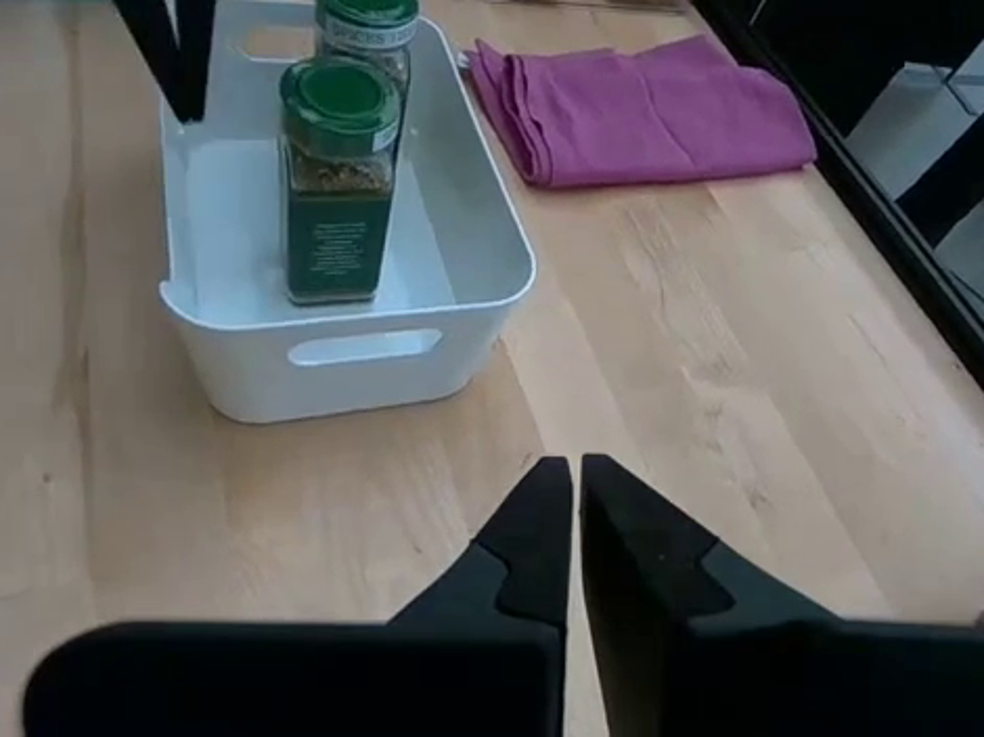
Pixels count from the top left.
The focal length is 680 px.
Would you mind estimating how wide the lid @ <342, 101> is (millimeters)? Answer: Approx. 41 mm
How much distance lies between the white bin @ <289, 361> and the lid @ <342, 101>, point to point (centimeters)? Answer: Approx. 9.7 cm
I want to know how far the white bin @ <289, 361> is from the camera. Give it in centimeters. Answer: Approx. 25.3 cm
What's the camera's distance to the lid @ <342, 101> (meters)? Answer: Approx. 0.249 m
